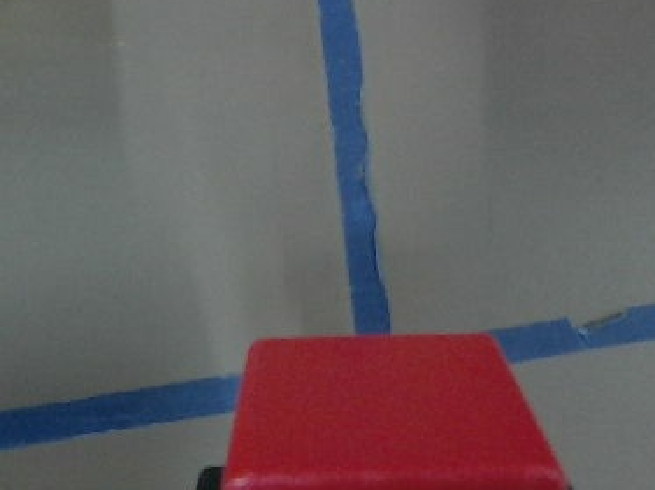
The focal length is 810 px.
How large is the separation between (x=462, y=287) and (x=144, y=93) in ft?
0.311

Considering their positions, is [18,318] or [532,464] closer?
[532,464]

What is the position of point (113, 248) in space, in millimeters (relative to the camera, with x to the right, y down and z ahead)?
(-53, 1, 201)

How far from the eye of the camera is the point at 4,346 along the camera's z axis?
20.1 centimetres

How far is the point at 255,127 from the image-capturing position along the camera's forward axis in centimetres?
20.2

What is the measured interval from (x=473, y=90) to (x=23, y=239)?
119 millimetres

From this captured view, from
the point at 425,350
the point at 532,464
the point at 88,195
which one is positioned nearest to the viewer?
the point at 532,464

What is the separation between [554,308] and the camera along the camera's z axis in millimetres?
217

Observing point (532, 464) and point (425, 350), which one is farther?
point (425, 350)

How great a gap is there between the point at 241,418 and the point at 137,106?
0.094 metres

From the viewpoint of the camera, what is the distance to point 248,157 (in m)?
0.202

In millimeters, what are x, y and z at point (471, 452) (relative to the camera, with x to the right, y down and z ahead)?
(22, 31, 125)

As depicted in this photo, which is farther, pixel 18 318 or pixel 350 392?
pixel 18 318

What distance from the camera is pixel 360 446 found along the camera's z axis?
0.416 ft

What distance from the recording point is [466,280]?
213 millimetres

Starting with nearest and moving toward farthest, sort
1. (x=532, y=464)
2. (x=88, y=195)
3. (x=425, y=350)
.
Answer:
1. (x=532, y=464)
2. (x=425, y=350)
3. (x=88, y=195)

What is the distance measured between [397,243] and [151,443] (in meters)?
0.081

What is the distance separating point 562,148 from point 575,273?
33 mm

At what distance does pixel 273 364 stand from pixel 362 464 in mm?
35

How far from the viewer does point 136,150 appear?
0.652 ft

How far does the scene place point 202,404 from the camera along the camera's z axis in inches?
8.21

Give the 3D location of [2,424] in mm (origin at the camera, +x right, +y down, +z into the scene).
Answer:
(-81, 45, 203)

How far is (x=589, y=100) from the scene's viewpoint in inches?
8.33
